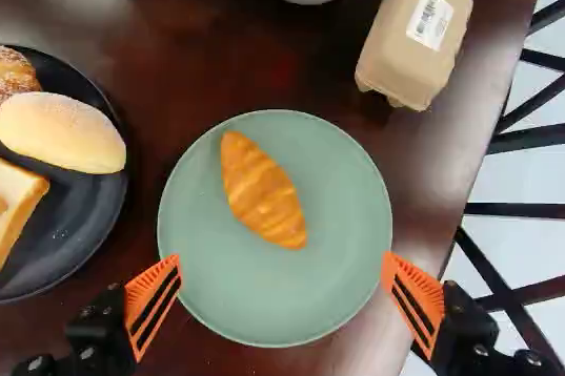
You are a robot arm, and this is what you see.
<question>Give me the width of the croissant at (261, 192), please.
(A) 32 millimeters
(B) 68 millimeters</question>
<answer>(B)</answer>
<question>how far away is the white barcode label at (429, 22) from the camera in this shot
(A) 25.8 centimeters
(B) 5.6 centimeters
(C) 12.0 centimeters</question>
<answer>(A)</answer>
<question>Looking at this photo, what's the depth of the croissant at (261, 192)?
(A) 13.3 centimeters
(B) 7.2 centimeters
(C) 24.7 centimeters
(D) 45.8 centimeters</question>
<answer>(C)</answer>
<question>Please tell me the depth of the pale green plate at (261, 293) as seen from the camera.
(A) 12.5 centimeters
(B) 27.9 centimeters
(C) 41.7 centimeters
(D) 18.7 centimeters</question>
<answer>(B)</answer>
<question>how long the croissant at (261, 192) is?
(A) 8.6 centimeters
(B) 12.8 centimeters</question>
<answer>(B)</answer>
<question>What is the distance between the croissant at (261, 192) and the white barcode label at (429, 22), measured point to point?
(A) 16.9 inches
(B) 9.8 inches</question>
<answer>(B)</answer>
